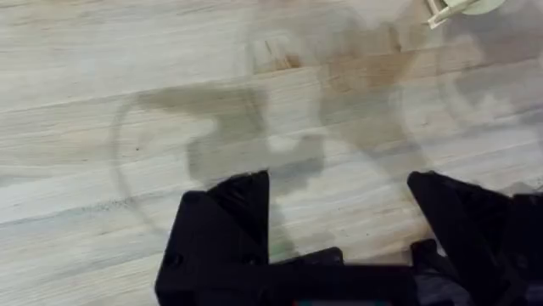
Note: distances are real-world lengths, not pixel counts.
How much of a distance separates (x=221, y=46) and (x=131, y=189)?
0.767 ft

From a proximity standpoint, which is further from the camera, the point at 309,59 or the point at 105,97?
the point at 309,59

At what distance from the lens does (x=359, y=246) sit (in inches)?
20.11

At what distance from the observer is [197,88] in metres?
0.430

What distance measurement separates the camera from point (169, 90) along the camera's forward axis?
423 mm

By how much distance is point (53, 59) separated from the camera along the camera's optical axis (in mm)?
391

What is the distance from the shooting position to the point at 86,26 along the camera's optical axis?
1.293 ft

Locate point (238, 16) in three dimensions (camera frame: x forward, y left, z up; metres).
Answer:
(0.428, 0.042, 0.193)

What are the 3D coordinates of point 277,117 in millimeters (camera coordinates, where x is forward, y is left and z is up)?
(458, -13, 57)

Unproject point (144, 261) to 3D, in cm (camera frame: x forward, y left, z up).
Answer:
(44.4, 17.9, -15.1)

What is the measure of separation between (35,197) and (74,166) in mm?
64

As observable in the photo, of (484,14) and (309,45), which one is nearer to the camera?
(309,45)

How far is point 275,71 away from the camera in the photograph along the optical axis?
449mm

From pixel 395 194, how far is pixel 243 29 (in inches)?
13.87

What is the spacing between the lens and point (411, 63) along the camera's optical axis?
1.608 feet

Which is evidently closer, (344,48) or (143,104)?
(143,104)

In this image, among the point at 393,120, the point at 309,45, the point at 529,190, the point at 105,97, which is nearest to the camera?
the point at 105,97

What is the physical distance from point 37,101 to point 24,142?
0.182ft

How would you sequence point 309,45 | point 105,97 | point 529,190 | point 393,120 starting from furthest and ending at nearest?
point 529,190 → point 393,120 → point 309,45 → point 105,97

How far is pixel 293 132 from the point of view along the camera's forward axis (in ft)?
1.526

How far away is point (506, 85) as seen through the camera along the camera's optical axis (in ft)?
1.739

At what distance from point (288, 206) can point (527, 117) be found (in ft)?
1.496
